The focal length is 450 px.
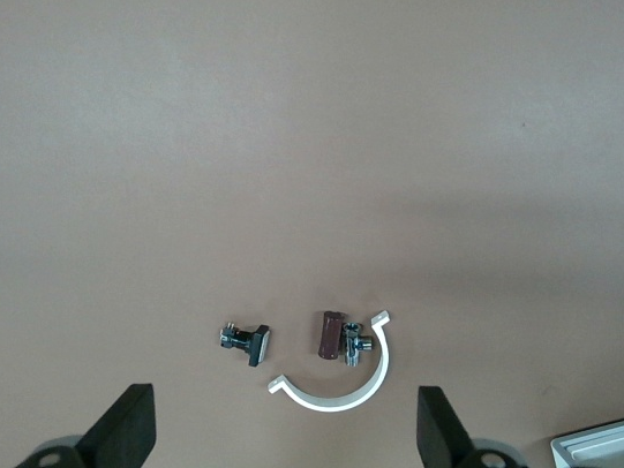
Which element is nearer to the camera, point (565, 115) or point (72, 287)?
point (565, 115)

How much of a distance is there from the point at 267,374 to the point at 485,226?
1.206 feet

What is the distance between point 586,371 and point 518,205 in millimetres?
272

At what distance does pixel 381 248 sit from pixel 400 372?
0.614ft

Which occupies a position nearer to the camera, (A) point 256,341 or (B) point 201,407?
(A) point 256,341

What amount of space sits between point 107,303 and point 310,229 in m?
0.303

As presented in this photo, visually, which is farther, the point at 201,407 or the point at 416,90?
the point at 201,407

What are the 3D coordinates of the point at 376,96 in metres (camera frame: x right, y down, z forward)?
(0.082, -0.174, 0.567)

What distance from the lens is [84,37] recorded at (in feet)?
1.822

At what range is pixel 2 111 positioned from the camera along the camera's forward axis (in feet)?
1.879

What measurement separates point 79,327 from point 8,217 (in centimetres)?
17.7

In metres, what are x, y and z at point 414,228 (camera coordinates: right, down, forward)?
(0.138, -0.007, 0.600)

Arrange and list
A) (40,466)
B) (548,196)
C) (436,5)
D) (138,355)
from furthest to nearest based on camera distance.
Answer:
1. (138,355)
2. (548,196)
3. (436,5)
4. (40,466)

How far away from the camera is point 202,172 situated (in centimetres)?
58.7

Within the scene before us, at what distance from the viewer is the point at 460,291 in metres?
0.616

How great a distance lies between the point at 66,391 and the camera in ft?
2.121

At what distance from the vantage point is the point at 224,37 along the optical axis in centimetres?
55.5

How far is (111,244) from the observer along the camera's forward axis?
60.5 centimetres

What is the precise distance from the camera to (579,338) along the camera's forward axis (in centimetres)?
62.9

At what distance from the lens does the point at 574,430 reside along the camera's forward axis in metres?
0.656

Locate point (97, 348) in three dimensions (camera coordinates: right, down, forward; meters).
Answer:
(-0.307, 0.164, 0.634)

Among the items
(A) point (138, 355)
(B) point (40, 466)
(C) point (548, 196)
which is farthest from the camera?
(A) point (138, 355)

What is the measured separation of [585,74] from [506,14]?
0.126 meters
